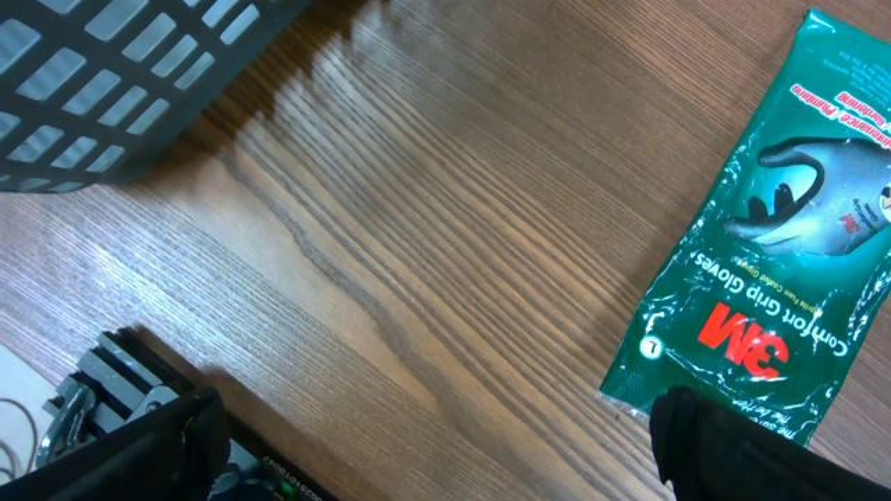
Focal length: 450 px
**What is the current distance between the fingertips and the packet? In millimetres, please. No need to be exact.**
280 millimetres

